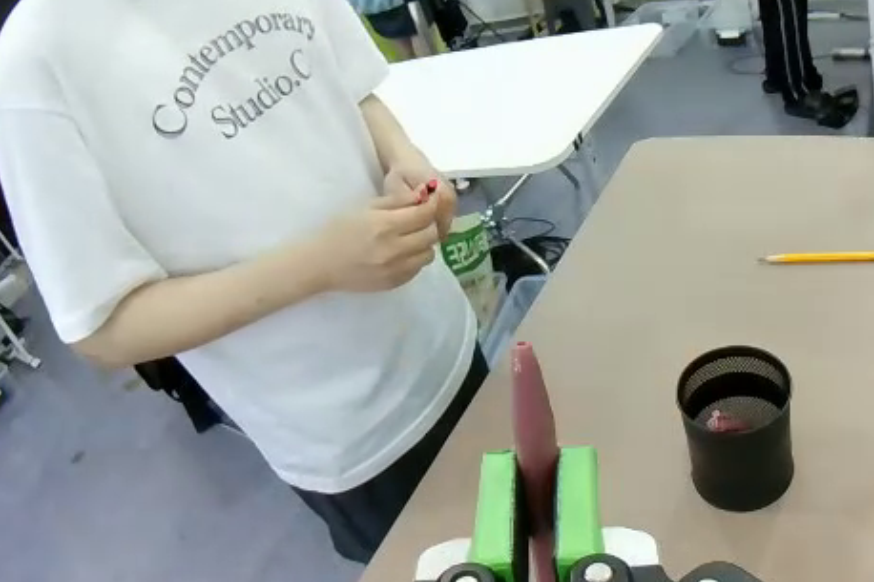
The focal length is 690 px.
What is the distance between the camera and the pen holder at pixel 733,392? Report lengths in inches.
20.6
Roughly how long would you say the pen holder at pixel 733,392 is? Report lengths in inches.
4.9
